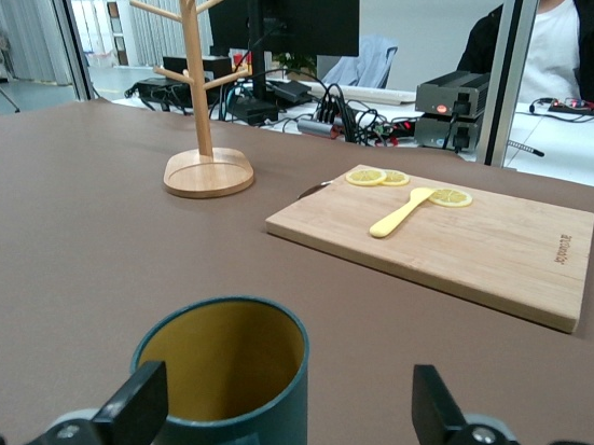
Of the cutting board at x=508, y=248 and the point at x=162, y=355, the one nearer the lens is the point at x=162, y=355.
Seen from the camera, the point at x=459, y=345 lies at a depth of 12.8 in.
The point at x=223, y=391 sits 10.2 in from the camera.
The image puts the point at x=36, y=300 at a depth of 15.6 in.
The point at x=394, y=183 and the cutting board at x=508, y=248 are 7.8 in apart.
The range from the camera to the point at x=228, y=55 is 53.6 in.
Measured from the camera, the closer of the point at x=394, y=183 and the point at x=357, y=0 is the point at x=394, y=183.
